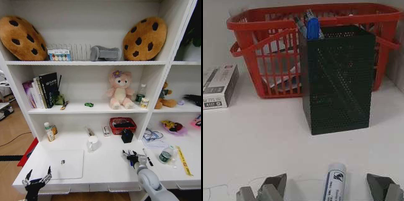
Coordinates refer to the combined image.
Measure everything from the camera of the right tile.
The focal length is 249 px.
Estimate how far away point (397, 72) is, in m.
0.399
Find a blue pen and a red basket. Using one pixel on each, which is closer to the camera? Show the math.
Blue pen: pixel (313, 29), depth ≈ 23.4 cm
Red basket: pixel (274, 41), depth ≈ 33.0 cm
Comparison: 23.4 < 33.0
Closer to the camera: blue pen
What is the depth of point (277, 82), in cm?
36.8
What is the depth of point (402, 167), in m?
0.241
